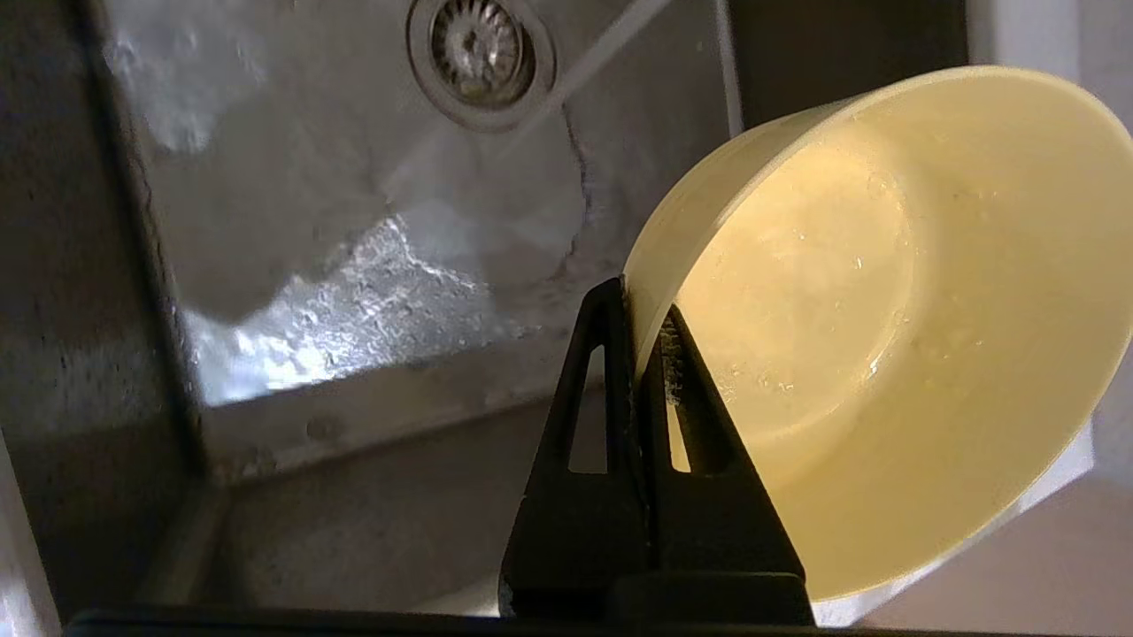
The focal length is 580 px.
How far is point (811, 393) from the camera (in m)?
0.184
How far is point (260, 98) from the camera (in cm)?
36.5
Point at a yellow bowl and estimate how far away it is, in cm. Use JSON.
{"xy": [887, 249], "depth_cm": 17.2}
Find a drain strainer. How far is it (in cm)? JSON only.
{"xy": [481, 54], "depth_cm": 42.9}
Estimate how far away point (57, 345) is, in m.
0.212
